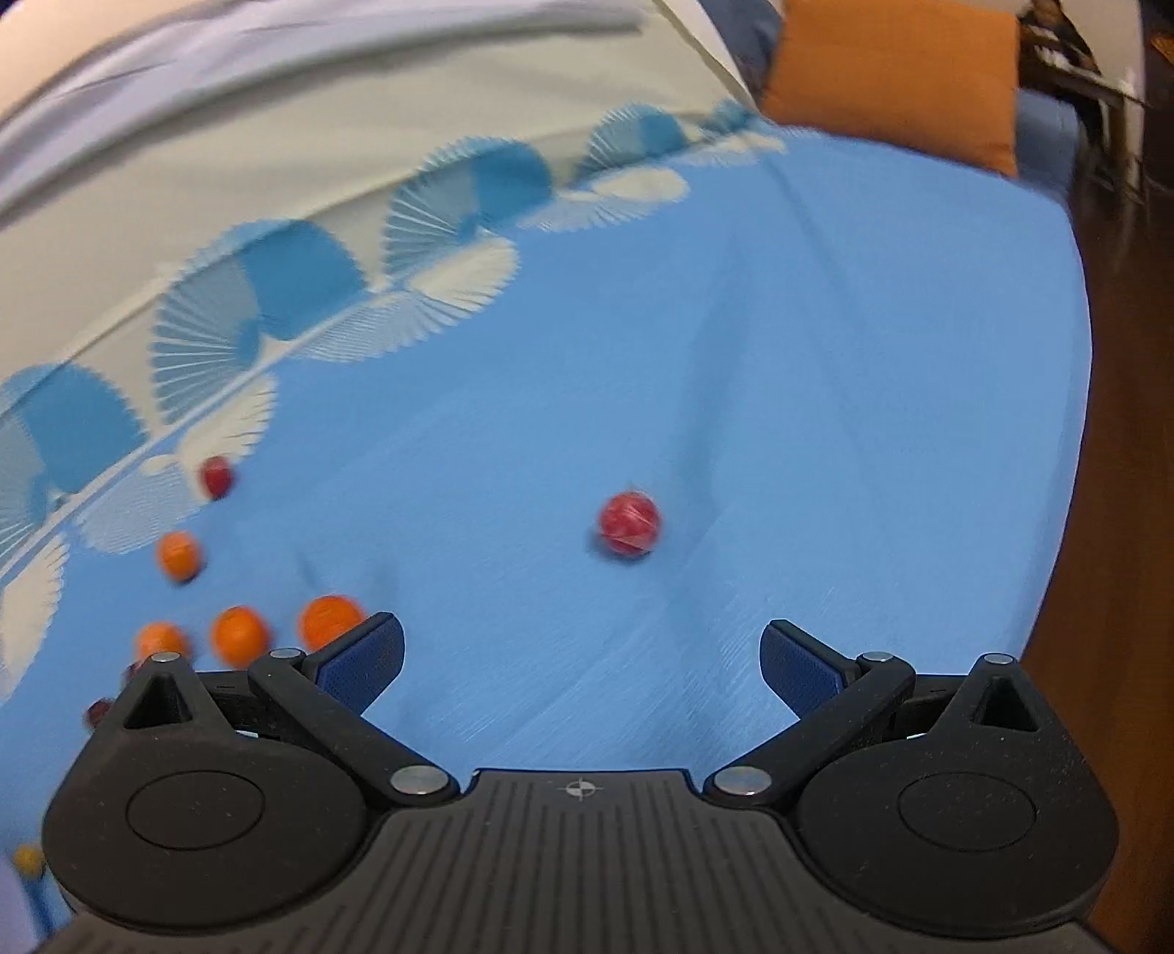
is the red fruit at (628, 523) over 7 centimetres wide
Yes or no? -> no
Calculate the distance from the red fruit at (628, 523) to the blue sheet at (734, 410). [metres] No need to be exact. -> 0.12 metres
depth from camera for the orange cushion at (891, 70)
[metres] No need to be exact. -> 0.67 metres
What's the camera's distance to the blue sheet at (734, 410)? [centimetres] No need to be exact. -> 34 centimetres
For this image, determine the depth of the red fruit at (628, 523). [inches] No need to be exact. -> 10 inches
